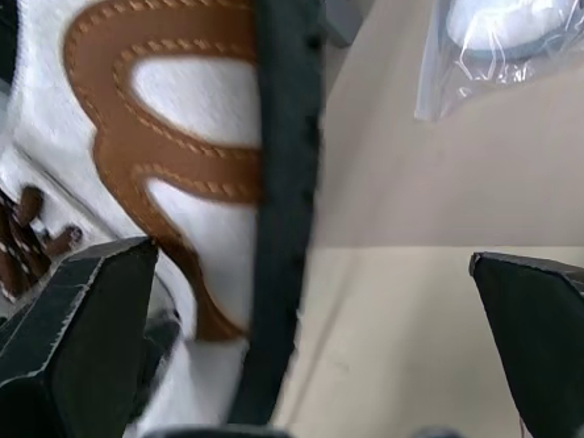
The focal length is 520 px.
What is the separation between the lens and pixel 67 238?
12.9 cm

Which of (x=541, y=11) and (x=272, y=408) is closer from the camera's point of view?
(x=272, y=408)

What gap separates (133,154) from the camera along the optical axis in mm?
97

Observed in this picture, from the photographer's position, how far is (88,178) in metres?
0.108

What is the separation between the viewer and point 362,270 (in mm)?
342

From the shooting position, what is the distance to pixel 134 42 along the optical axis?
0.085 m

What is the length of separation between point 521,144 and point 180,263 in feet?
0.872

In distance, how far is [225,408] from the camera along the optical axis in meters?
0.105

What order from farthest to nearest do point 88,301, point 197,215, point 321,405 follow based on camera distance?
point 321,405, point 197,215, point 88,301

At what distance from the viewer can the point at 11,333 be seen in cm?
6.2

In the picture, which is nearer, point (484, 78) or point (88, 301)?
point (88, 301)

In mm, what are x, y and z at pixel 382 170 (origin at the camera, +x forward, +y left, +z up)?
(387, -67, 36)

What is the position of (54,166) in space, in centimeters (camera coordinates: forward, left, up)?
(11.2, 5.2, 1.2)

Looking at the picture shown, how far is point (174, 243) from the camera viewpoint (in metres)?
0.102

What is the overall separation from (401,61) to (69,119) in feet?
1.282

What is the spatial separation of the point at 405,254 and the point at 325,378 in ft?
0.296

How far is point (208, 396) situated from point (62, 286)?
48 millimetres

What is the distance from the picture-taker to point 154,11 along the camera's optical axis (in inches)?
3.22

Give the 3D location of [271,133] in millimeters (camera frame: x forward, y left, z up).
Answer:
(86, 3, 14)

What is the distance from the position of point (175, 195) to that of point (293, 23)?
3.7 centimetres

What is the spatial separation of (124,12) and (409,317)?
24.6cm

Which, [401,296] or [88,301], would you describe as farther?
[401,296]

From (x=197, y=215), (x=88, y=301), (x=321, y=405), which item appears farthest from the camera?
(x=321, y=405)
